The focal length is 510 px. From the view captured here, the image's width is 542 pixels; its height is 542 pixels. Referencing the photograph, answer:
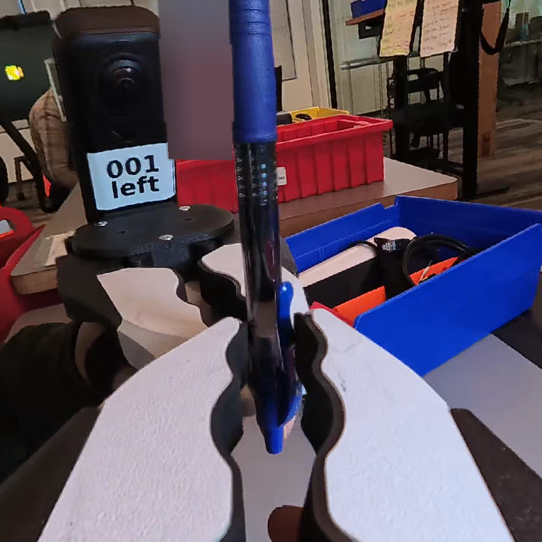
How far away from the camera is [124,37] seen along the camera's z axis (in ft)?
0.698

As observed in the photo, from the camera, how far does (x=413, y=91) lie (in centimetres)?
413.4

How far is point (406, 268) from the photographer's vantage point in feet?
1.762

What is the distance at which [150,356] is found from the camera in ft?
0.518

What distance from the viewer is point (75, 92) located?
0.219 m

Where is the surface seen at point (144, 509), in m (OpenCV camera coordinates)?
(-0.018, 0.035, 0.070)

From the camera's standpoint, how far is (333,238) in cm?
63.1

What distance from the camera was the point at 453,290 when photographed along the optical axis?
0.446 m

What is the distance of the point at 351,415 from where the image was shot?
89 millimetres

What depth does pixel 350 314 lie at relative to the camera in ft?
1.693
